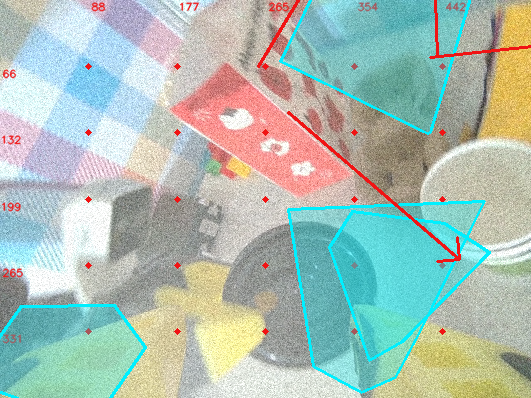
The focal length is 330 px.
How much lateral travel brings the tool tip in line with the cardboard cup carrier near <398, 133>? 0.165 m right
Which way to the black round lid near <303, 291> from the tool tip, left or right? right
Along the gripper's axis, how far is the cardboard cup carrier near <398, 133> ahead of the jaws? 0.327 m
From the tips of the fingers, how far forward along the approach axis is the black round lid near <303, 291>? 0.087 m
